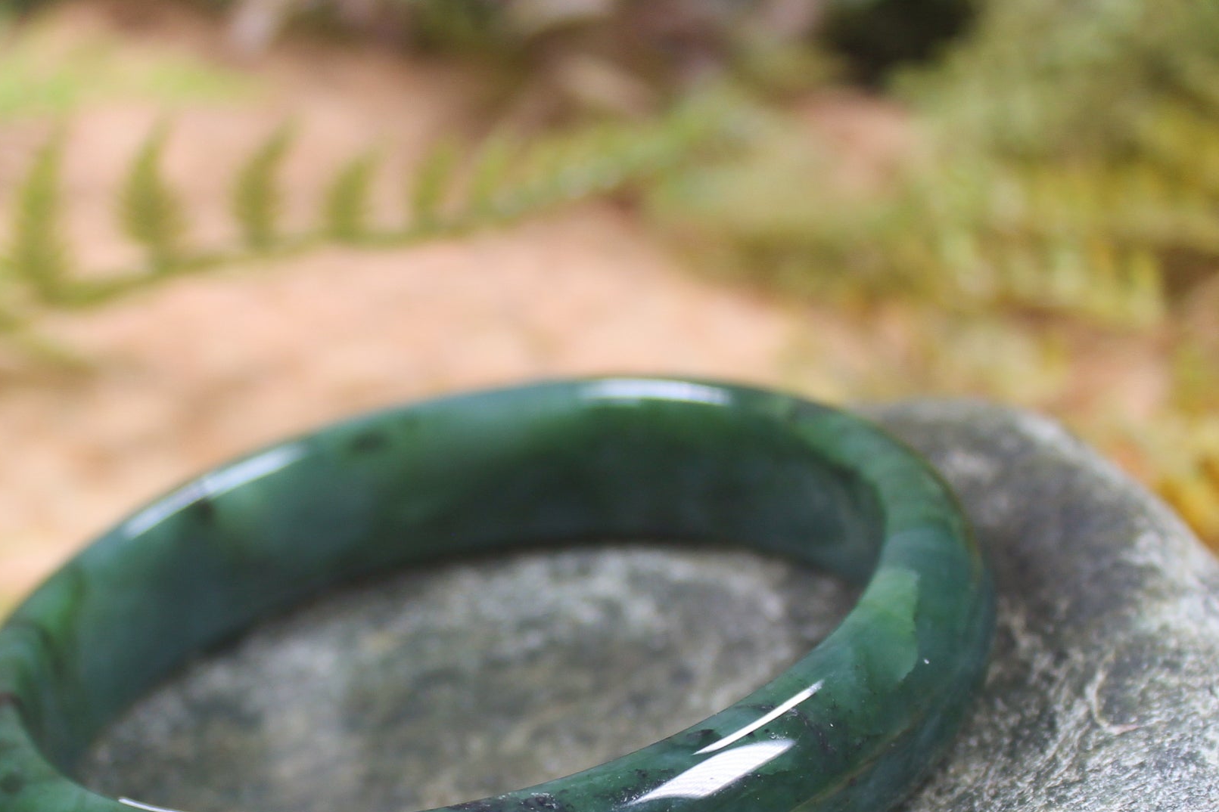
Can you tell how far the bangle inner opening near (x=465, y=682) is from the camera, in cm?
18 centimetres

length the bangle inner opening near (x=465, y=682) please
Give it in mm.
62 millimetres

